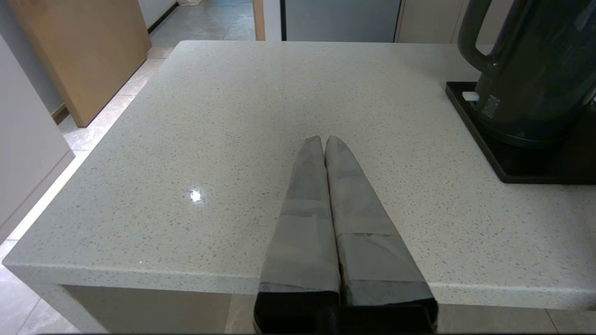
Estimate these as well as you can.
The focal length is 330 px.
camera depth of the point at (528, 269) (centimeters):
33.8
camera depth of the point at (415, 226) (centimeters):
37.6
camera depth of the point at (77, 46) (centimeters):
203.0
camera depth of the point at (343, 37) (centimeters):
186.2
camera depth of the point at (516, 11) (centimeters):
40.7
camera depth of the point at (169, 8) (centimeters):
384.7
